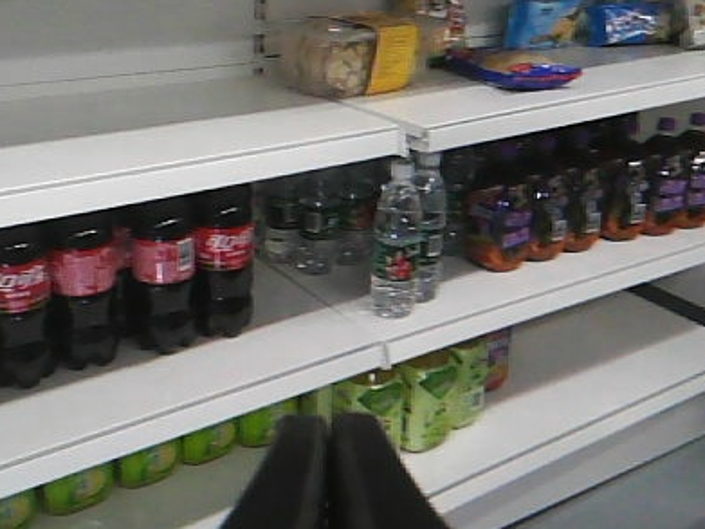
Prompt: Which one is deeper in the image, the point at x=621, y=499 or the shelf at x=114, y=159?
Response: The point at x=621, y=499

Prompt: What depth would a depth sensor at the camera report for the point at x=150, y=170 in m?
Response: 0.89 m

Prompt: Give me the depth of the point at x=624, y=105. Measure in m.
Response: 1.29 m

Prompt: The point at x=545, y=100 and the point at x=532, y=217: which of them is farther from the lens?
Response: The point at x=532, y=217

